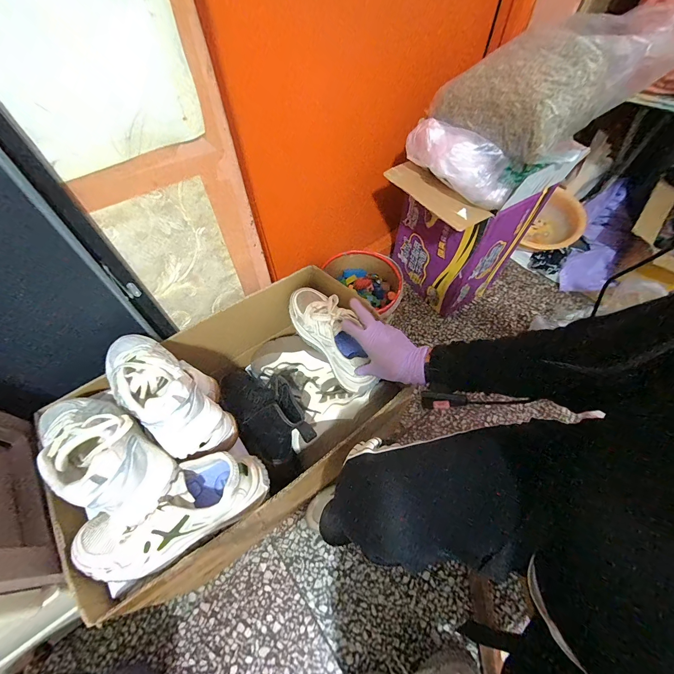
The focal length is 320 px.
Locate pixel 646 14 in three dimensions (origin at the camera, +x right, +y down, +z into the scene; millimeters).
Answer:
(582, -606, 600)

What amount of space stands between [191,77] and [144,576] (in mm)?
652

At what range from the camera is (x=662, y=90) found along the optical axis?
2.164 feet

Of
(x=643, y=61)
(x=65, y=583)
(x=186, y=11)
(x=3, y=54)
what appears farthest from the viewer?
(x=643, y=61)

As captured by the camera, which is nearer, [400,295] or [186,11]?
[186,11]

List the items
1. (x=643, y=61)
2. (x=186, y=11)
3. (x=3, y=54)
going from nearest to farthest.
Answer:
(x=3, y=54)
(x=186, y=11)
(x=643, y=61)

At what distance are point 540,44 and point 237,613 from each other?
1195mm

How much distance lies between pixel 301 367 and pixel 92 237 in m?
0.426

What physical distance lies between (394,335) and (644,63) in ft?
2.179

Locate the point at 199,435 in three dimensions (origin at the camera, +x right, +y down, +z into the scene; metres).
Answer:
(-0.187, 0.133, 0.433)

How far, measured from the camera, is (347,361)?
0.599 meters

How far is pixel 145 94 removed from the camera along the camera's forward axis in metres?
0.380

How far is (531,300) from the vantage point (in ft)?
3.443

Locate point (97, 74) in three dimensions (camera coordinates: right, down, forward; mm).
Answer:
(-263, -288, 350)

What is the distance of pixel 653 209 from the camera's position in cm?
94.7

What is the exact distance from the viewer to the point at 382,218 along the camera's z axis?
1.096 meters

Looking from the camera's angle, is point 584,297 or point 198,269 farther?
point 584,297

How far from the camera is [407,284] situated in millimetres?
1084

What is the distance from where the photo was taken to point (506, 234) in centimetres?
80.7

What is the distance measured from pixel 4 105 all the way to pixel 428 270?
894 millimetres

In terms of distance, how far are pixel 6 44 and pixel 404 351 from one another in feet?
1.871

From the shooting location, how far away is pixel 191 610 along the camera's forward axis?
2.111ft

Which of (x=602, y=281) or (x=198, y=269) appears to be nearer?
(x=198, y=269)
